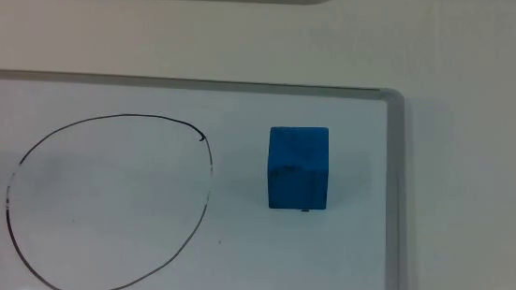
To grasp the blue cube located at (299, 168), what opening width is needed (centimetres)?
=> 4.8 centimetres
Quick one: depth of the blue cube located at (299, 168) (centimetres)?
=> 45.3 centimetres
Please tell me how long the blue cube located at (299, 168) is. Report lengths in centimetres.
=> 6.9 centimetres
